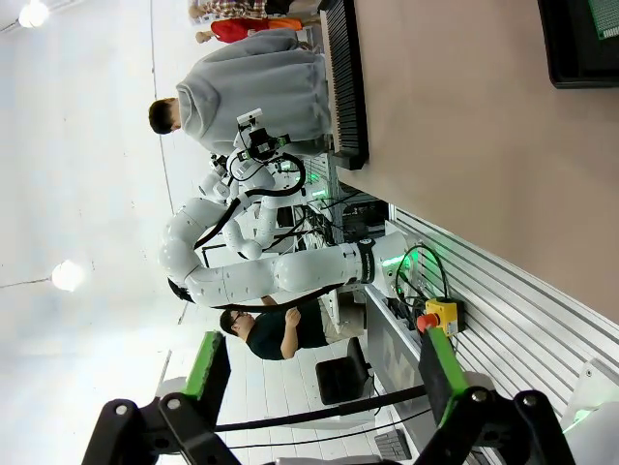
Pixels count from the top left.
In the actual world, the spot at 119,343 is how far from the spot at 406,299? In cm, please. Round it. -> ~444 centimeters
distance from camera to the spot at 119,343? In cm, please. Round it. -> Roughly 412 centimeters from the viewpoint.
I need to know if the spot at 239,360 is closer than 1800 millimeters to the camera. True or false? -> False.
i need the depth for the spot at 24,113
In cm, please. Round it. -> Approximately 374 centimeters.
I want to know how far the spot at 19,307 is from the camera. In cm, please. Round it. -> Looks like 431 centimeters.
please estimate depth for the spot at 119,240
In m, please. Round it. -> 4.93 meters.
